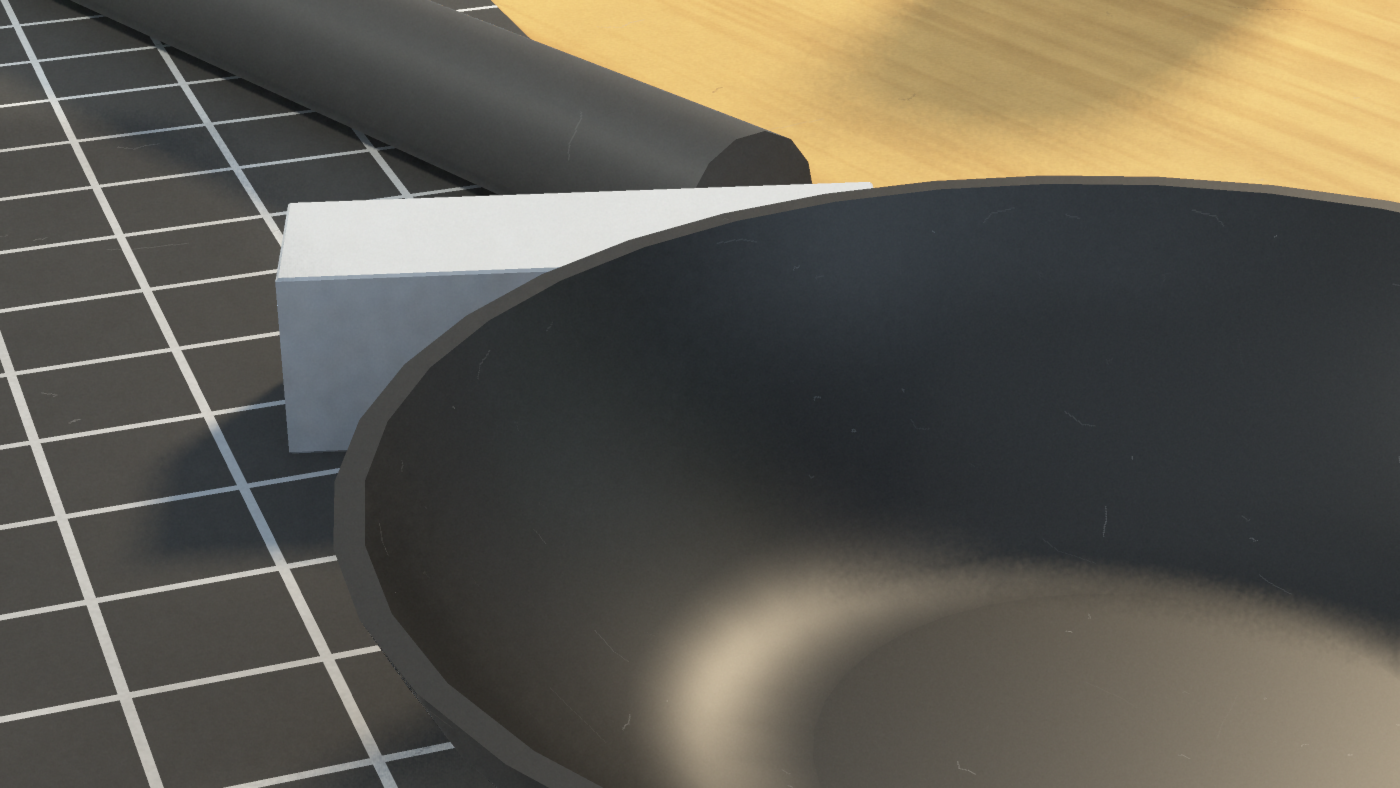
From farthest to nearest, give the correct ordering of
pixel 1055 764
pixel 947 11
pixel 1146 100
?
pixel 947 11 → pixel 1146 100 → pixel 1055 764

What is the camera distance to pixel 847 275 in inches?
13.65

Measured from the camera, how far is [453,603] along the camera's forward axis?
0.284 metres

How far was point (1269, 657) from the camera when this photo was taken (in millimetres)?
312

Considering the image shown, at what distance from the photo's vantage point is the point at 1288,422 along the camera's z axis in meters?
0.340

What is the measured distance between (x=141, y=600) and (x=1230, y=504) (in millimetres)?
130

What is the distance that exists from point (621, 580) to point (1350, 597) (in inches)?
3.32

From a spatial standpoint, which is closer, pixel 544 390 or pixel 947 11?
pixel 544 390

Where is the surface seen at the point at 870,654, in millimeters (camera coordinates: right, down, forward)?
(19, 29, 314)

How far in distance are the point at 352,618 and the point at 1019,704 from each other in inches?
3.15

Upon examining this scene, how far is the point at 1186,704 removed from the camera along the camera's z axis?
303 millimetres

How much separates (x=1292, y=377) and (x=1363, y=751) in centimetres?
6.2

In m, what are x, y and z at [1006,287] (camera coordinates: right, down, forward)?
(0.038, -0.013, 0.350)

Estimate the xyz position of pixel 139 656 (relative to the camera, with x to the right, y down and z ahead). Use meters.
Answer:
(-0.064, 0.030, 0.323)

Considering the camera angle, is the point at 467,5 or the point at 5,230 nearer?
the point at 5,230

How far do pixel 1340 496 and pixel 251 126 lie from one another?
223mm

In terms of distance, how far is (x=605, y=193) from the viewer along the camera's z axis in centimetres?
38.5

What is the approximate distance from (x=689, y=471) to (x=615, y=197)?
2.64 inches

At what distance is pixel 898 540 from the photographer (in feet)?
1.091

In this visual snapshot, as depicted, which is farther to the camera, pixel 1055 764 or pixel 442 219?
pixel 442 219

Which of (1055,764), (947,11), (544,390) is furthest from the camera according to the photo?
(947,11)

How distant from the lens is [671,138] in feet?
1.339

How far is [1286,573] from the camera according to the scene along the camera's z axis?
0.329 metres
